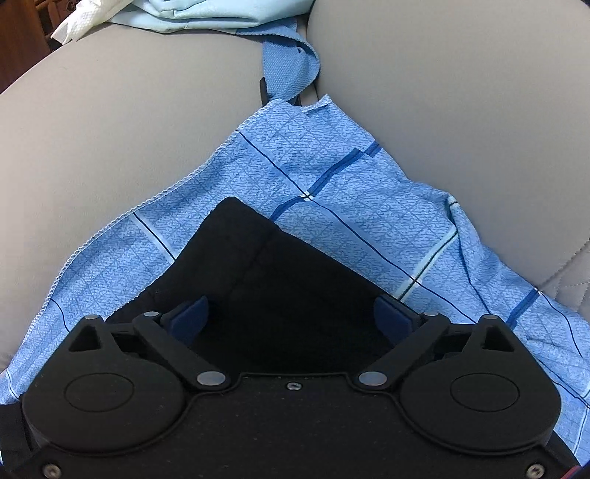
**Question:** Is the spot at (513,230) less than 8.1 centimetres from the camera? Reply YES or NO.
**Answer:** NO

**Question:** Tell me the distance from the viewpoint to the spot at (293,56). Use cm. A rough figure will do.
**Answer:** around 22 centimetres

**Question:** How much distance separates the camera from the spot at (163,139) in cm? A rough figure will do.
**Answer:** around 19 centimetres

**Question:** What depth would a depth sensor at the camera report for the spot at (416,275) in cm? A rough figure will do.
**Answer:** around 16 centimetres

**Question:** The spot at (210,335) vs the spot at (448,262), which is nearer the lens?
**Answer:** the spot at (210,335)

**Question:** Compute the depth of the spot at (367,39) in camera coordinates. Use cm. A rough figure will do.
**Answer:** around 18 centimetres

**Question:** How far is the spot at (416,275) from the spot at (293,56) in cm? A rough figure will do.
**Answer:** around 22 centimetres

**Question:** Determine the distance from the spot at (163,139) to the spot at (210,335). Use cm. A rough figure will do.
**Answer:** around 16 centimetres

